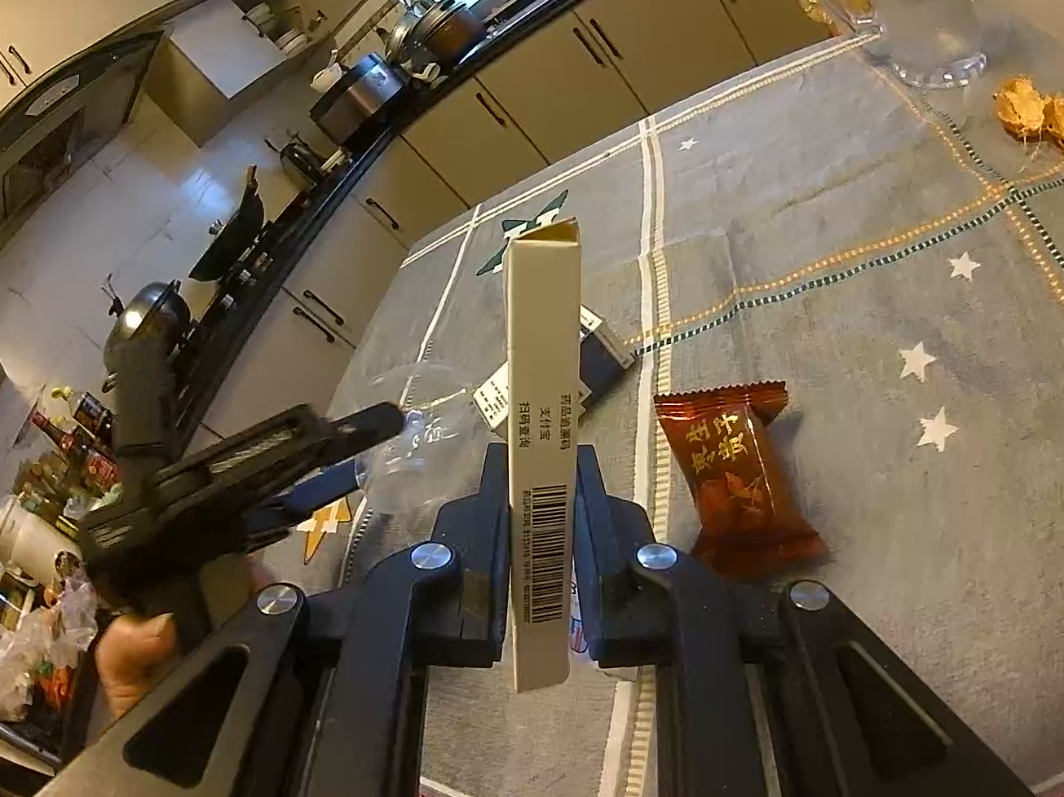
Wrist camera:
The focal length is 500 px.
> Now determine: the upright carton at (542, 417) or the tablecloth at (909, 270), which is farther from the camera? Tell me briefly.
Probably the tablecloth.
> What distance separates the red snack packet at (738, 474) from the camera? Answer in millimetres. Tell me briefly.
Estimated at 149 mm.
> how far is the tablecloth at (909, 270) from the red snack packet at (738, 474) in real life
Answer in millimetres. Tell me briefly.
About 128 mm apart.
